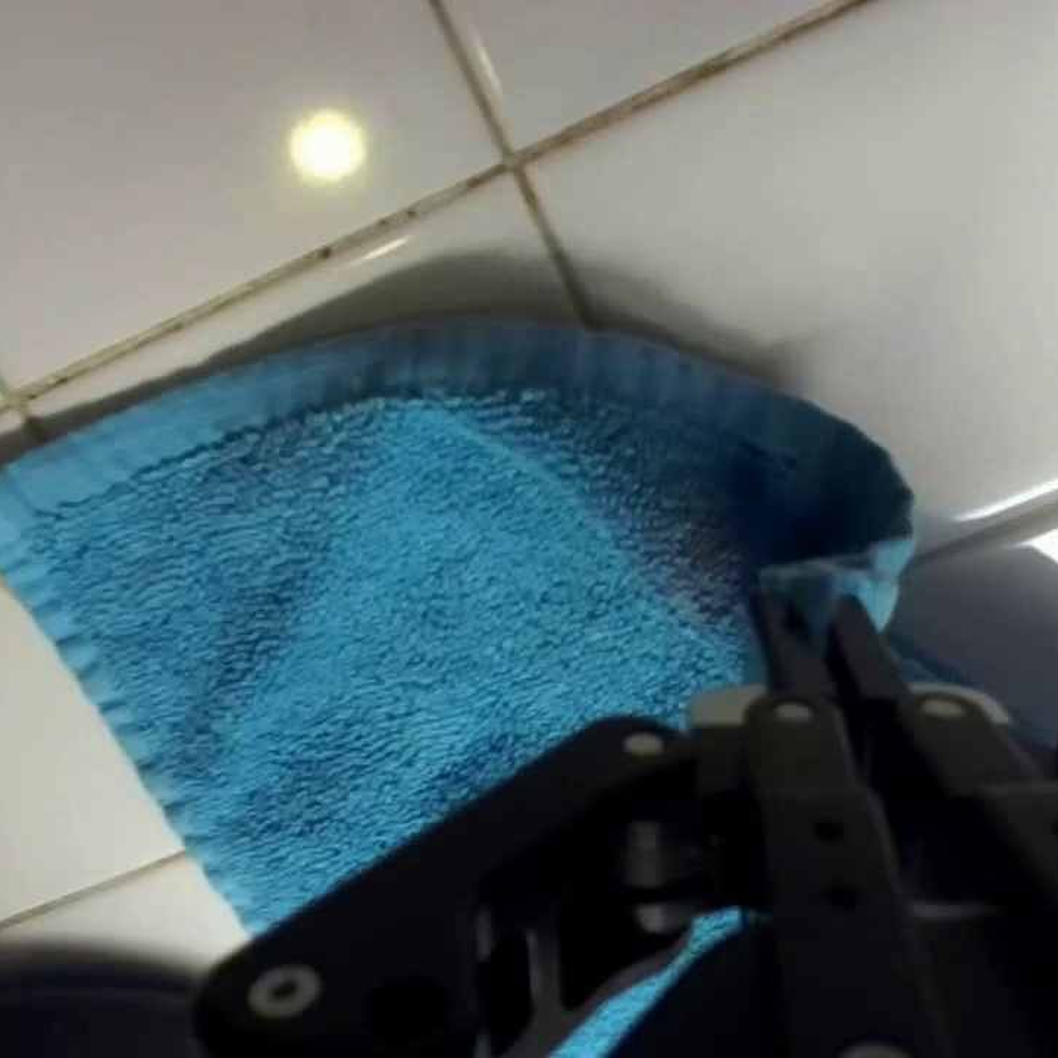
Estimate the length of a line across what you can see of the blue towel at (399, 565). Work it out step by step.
Actual span ≈ 15.6 cm
Edges: (102, 713), (762, 386)
Span in pixels = sqrt((762 - 102)^2 + (713 - 386)^2) = 737 px
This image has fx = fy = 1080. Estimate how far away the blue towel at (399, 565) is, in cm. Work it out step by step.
Distance from the camera = focal length * actual span / span in pixels = 1080 * 15.6 / 737 = 22.9 cm
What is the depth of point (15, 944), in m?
0.278
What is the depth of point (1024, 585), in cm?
24.3
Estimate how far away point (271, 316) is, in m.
0.212
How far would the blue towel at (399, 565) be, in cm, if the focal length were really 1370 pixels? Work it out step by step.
Distance from the camera = focal length * actual span / span in pixels = 1370 * 15.6 / 737 = 29.0 cm
